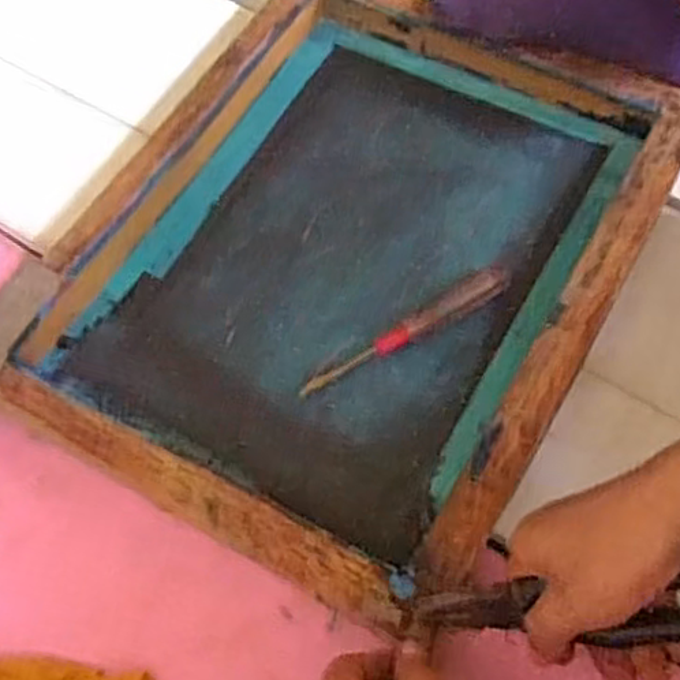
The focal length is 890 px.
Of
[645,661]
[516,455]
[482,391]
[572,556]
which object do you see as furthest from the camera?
[482,391]

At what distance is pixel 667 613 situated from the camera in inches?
18.34

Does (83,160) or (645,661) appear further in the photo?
(83,160)

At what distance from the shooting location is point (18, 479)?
57.4cm

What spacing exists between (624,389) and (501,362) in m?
0.081

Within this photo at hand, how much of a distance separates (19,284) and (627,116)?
45.6cm

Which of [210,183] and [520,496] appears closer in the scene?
[520,496]

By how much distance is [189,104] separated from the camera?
67.2 cm

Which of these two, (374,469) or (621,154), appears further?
(621,154)

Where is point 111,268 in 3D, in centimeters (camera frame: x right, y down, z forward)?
(-16.4, -5.1, 63.7)

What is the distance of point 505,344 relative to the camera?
0.607m

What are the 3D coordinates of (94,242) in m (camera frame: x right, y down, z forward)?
(-0.176, -0.070, 0.638)

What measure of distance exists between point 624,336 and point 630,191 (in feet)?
0.364

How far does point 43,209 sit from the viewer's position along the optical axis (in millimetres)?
675

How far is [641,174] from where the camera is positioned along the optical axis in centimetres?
63.7

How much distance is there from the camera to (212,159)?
0.680 m

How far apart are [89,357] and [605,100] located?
16.69 inches

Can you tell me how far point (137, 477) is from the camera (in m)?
0.552

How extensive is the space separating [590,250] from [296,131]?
0.823 ft

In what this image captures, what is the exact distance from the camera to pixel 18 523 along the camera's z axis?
1.833ft

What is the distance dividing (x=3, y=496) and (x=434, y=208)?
365 mm

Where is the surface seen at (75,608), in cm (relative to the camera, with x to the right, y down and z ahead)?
(-15.8, 16.0, 53.1)

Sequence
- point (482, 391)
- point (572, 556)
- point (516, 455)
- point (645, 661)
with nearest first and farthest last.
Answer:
point (572, 556), point (645, 661), point (516, 455), point (482, 391)
